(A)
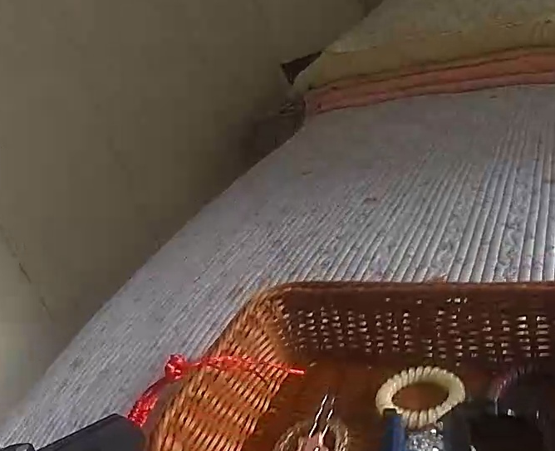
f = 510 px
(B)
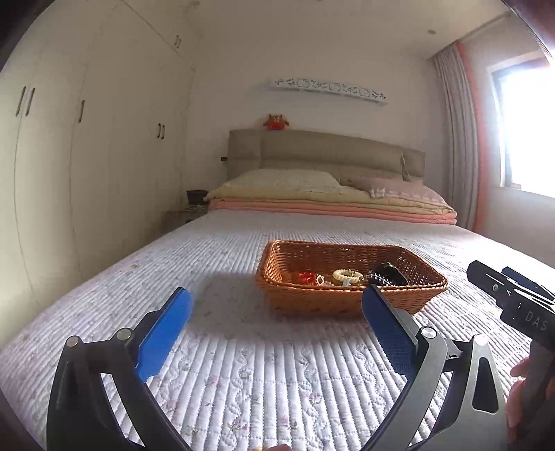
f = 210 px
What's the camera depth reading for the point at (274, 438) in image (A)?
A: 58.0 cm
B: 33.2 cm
B
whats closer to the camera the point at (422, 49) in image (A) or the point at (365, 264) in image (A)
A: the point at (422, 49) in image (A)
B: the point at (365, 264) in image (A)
B
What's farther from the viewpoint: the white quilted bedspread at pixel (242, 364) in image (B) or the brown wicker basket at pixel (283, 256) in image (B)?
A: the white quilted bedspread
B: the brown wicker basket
B
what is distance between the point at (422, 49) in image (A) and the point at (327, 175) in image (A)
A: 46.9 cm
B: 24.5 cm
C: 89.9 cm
A
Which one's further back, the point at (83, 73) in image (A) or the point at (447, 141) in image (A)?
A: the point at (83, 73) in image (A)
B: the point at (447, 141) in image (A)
A
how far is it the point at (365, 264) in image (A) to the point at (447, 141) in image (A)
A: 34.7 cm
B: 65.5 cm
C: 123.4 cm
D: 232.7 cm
A
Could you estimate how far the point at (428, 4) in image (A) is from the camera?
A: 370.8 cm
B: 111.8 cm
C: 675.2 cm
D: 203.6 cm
B
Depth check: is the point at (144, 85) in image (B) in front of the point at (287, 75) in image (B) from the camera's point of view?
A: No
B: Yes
B
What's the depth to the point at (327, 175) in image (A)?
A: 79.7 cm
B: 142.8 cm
A
